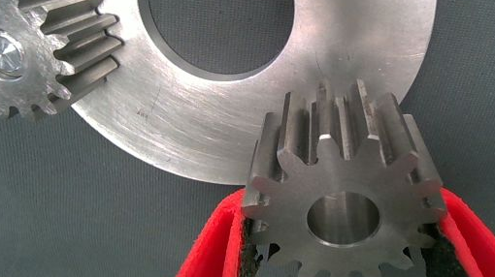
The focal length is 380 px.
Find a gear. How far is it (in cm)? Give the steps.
Pixel: (356, 171)
Opposite edges: (246, 191), (436, 174)
Apparent size = √((436 - 246)² + (191 - 174)²) = 191 px
Actual size ≈ 3.9 cm
Depth = focal length · actual size / apparent size = 380 · 3.9 / 191 = 7.8 cm
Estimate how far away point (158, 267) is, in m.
0.18
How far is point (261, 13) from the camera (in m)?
0.12
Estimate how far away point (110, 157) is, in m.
0.15
